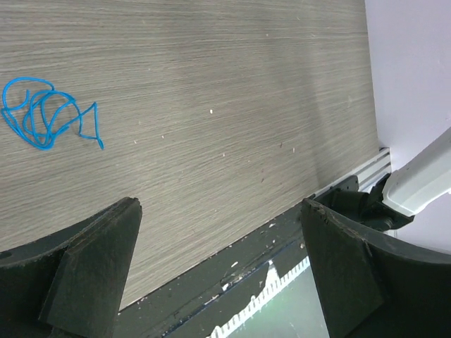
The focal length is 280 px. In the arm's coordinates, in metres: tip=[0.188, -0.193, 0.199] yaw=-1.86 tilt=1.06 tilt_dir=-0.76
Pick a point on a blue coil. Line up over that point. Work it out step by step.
Blue coil: at (43, 141)
Going straight down, the gripper lands at: (111, 189)
Gap right in the image ~ -0.063 m
Gap up in the image ~ 0.046 m
Image right, in the arm's axes = (cos(yaw), sin(yaw)) = (cos(-1.86), sin(-1.86)) = (-0.285, -0.958)
Image up, in the arm's axes = (-sin(yaw), cos(yaw)) = (0.958, -0.285)
Move = gap right * image right + gap up * image up = -0.063 * (-0.285, -0.958) + 0.046 * (0.958, -0.285) = (0.062, 0.047) m
Goal = tip + move = (0.188, -0.193) + (0.062, 0.047) = (0.250, -0.146) m
Length of the move = sqrt(0.062**2 + 0.047**2) = 0.078 m
Lined up already (within 0.02 m)? 0.078 >= 0.02, so no
